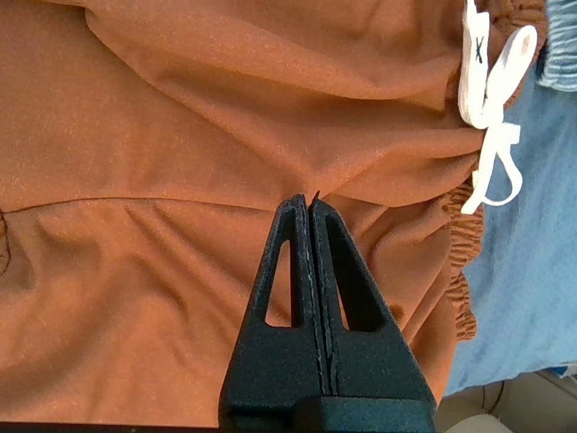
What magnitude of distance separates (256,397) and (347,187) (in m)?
0.19

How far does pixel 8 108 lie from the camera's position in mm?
172

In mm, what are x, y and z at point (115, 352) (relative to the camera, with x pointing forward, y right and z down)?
(223, -101, 79)

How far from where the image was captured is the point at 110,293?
0.21 m

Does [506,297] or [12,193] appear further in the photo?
[506,297]

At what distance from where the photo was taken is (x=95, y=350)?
21.5cm

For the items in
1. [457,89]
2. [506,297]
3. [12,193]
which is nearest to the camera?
[12,193]

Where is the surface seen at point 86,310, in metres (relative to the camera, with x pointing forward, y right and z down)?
(0.208, -0.111, 0.052)

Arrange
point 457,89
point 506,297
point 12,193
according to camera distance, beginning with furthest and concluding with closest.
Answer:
point 506,297 > point 457,89 > point 12,193

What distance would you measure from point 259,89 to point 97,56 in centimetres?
8.4

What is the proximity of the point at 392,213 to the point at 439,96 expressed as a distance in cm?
8.0

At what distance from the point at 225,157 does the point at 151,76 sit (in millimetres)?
56

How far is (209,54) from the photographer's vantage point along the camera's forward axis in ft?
0.62

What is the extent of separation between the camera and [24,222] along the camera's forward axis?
0.602 feet

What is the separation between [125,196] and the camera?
20.4 centimetres

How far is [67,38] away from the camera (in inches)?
7.06

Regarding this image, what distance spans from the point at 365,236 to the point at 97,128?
176 mm

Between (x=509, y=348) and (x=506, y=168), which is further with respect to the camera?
(x=509, y=348)

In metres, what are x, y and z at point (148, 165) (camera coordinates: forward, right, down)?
(0.205, -0.074, -0.027)

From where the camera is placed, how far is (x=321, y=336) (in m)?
0.08

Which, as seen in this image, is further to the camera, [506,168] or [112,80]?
[506,168]

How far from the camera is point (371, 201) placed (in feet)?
0.85

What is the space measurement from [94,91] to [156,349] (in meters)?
0.15
